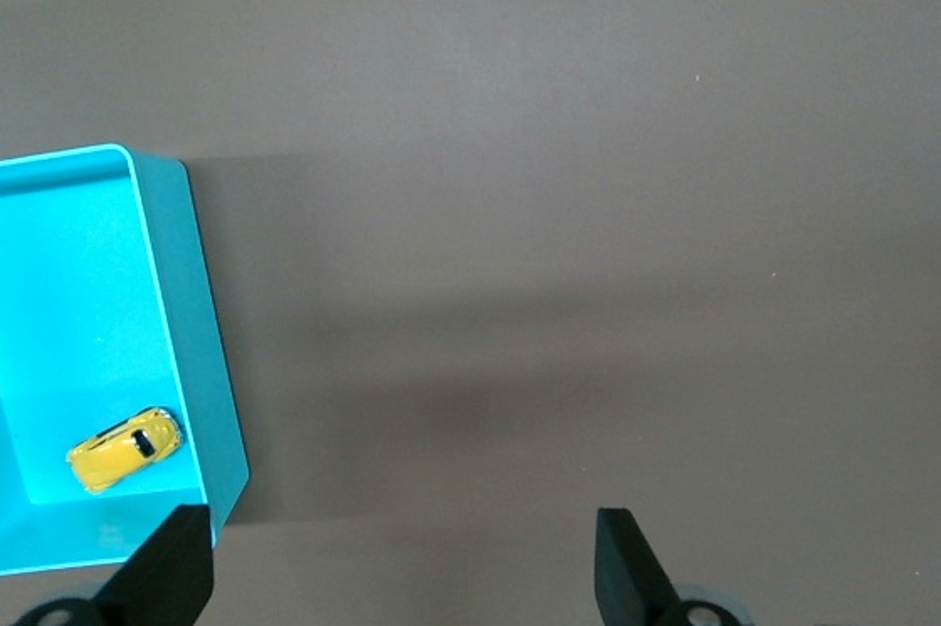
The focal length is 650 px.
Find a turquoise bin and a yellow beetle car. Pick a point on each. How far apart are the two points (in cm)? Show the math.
Turquoise bin: pixel (57, 286), depth ≈ 57.6 cm
Yellow beetle car: pixel (126, 452), depth ≈ 56.8 cm
Offset across the image ≈ 16.0 cm
Depth offset = 57.6 - 56.8 = 0.8 cm
Total distance = √(offset across the image² + depth offset²) = √(16.0² + 0.8²) = 16.0 cm
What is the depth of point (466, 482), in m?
0.591
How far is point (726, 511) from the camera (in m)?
0.583
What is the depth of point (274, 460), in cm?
59.7
